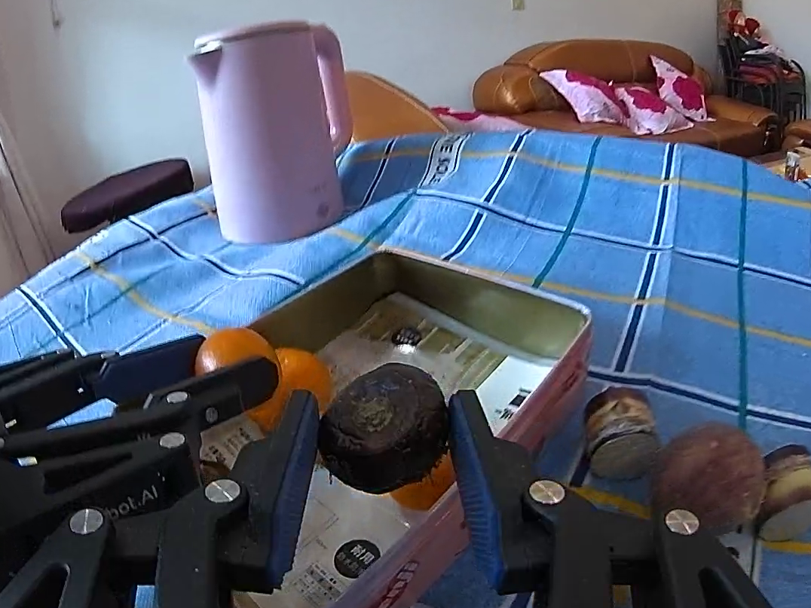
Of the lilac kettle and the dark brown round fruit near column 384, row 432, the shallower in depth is the dark brown round fruit.
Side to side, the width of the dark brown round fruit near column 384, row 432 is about 1.4 in.
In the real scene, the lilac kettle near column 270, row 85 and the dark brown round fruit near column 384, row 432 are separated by 14.5 in, point to point.
